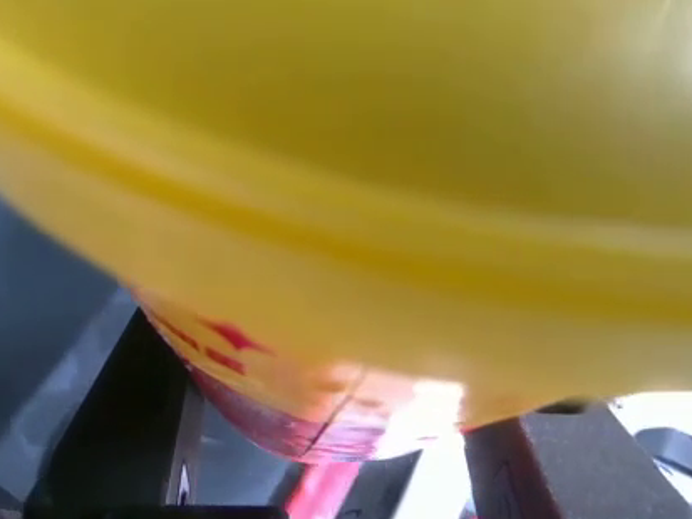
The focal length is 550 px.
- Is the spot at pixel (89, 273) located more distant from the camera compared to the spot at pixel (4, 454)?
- Yes.
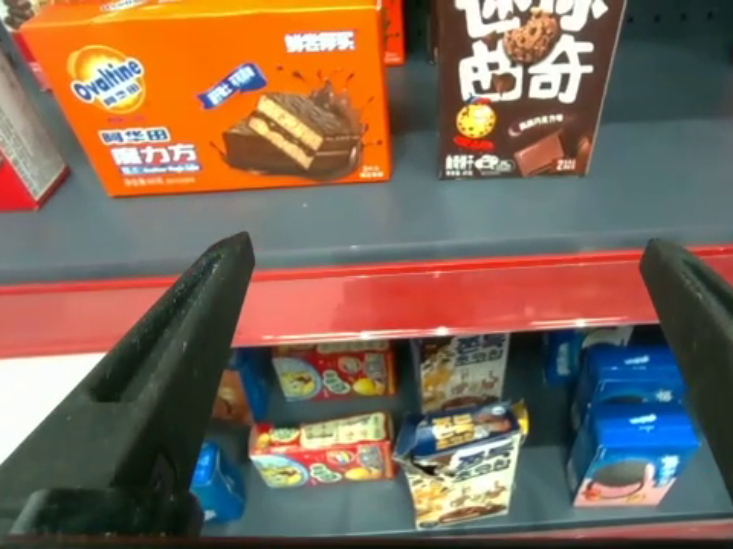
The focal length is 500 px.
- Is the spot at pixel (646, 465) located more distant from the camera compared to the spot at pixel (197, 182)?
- Yes.
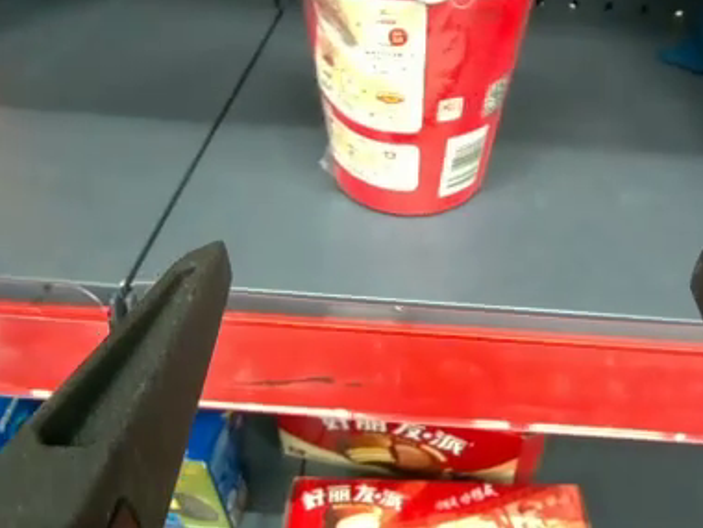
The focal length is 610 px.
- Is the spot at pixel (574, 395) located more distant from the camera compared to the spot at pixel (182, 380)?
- Yes.
